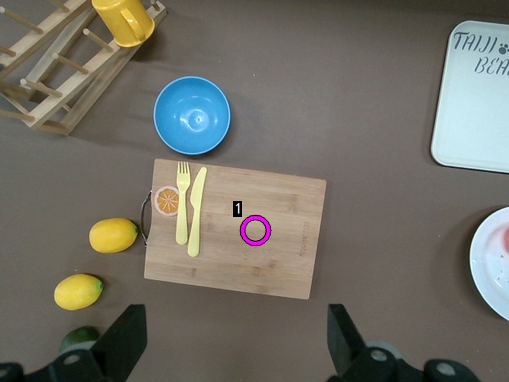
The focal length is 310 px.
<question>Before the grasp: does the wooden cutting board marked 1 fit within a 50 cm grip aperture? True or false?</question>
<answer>true</answer>
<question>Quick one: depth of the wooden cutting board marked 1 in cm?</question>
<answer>59.0 cm</answer>
